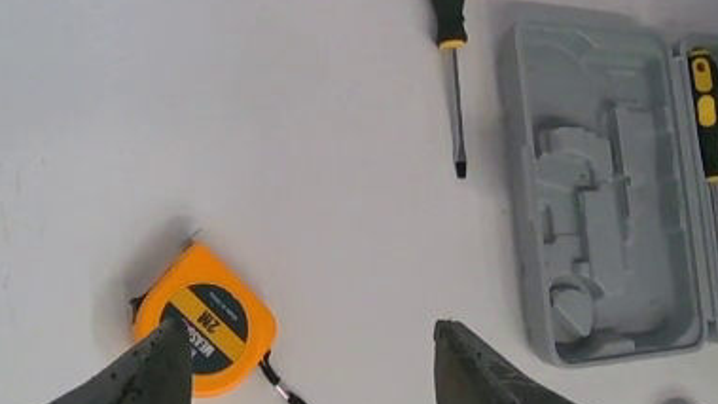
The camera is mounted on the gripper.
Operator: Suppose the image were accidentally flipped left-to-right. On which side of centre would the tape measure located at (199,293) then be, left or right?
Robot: right
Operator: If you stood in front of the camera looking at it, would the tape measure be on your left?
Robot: no
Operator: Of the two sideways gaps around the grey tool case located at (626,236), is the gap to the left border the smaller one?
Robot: no
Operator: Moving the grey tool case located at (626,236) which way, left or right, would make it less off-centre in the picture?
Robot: left
